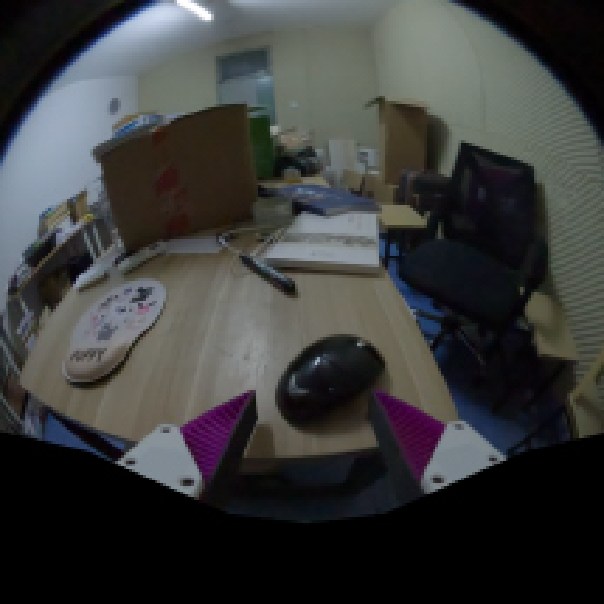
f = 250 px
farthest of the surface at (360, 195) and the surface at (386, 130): the surface at (360, 195)
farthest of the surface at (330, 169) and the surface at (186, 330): the surface at (330, 169)
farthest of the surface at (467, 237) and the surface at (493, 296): the surface at (467, 237)
